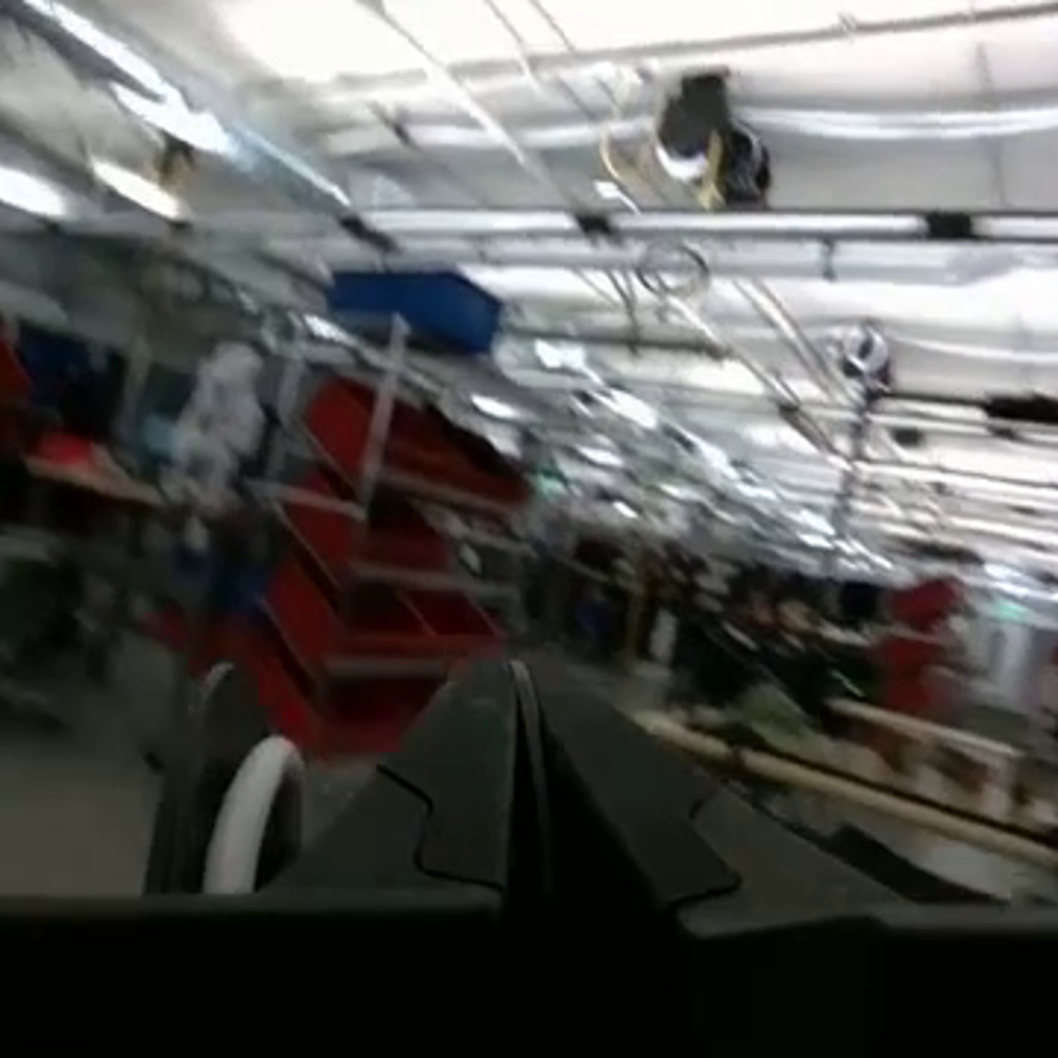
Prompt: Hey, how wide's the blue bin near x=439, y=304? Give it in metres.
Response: Best guess: 0.24 m.

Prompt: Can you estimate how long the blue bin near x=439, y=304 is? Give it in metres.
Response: Best guess, 0.58 m.

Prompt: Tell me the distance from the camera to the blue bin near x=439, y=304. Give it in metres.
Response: Its depth is about 3.14 m.

